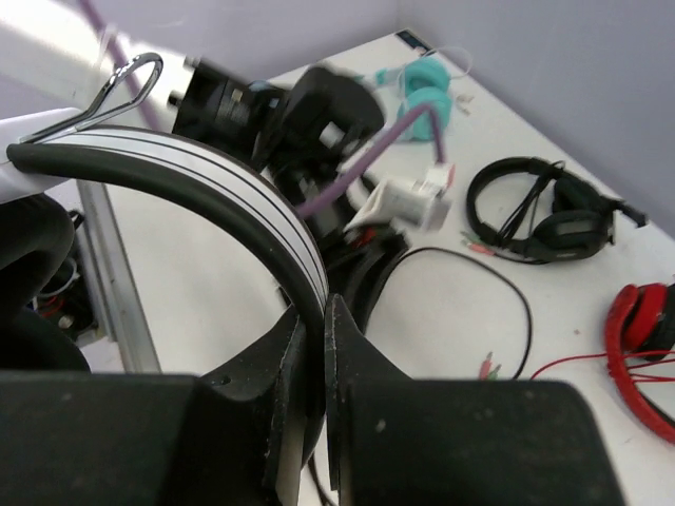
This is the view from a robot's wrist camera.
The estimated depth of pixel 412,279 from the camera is 56.8 cm.
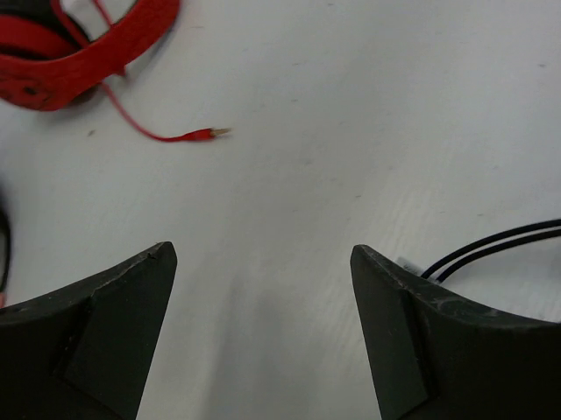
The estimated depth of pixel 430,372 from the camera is 7.3 cm.
